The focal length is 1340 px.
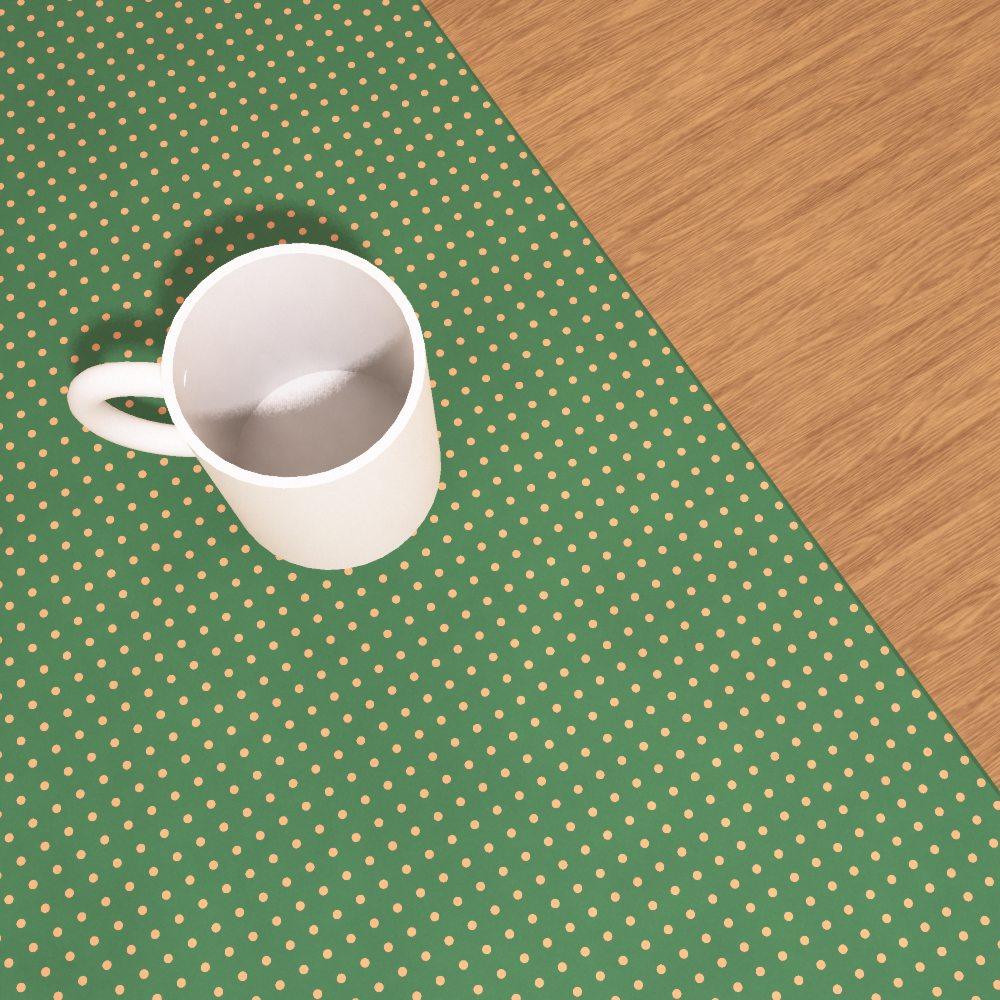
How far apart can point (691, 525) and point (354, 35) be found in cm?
22.3

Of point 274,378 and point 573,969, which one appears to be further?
point 274,378

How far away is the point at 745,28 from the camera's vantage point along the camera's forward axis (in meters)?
1.416

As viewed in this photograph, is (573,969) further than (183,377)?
Yes

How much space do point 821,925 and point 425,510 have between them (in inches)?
6.99

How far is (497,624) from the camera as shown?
433mm

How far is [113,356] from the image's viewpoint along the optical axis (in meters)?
0.461

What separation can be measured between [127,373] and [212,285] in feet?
0.113

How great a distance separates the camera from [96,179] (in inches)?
18.93

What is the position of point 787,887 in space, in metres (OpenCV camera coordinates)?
(0.088, 0.118, 0.409)

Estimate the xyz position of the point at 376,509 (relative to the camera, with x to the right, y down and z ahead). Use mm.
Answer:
(-36, 3, 393)

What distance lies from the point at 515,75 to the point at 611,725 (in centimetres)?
110.5

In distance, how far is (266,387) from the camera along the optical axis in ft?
1.463

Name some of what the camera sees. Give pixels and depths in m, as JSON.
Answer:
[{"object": "mug", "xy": [291, 402], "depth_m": 0.451}]

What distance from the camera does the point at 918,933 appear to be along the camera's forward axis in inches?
15.93

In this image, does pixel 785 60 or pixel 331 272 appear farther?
pixel 785 60

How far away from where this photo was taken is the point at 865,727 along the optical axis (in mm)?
423

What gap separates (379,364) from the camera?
0.438m
